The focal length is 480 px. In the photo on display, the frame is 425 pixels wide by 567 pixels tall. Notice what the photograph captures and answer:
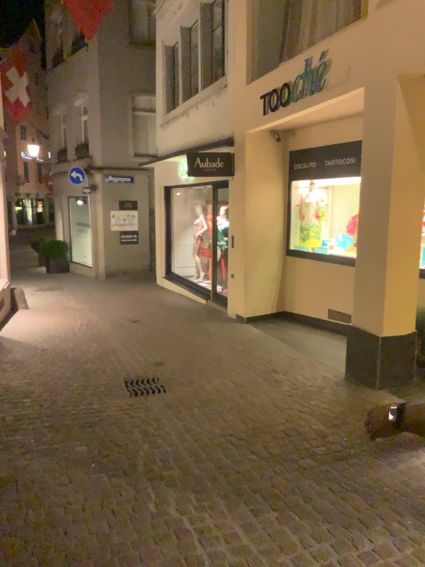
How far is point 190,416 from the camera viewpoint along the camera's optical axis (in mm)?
3850

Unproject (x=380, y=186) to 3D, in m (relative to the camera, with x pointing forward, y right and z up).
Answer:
(4.11, 1.46, 0.79)

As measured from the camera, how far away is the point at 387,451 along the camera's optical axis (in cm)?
316

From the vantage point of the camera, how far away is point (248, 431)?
353cm

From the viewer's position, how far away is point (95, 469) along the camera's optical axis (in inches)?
118

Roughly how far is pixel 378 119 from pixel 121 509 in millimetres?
3581

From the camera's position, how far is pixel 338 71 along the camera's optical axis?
4.52 metres

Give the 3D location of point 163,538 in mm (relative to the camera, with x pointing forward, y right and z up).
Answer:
(2355, -237, -1292)

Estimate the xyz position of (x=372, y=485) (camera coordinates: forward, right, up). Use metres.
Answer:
(2.78, 0.94, -1.21)

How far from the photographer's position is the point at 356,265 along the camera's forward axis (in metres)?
4.50

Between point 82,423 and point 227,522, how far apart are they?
166cm

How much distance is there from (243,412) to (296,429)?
0.52m

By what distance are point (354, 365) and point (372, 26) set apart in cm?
304

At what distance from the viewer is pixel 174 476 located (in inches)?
116

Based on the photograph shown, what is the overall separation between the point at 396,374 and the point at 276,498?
212 cm

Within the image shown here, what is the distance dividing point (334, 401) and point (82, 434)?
2087 millimetres

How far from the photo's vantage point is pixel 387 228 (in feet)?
13.3

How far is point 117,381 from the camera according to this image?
15.5ft
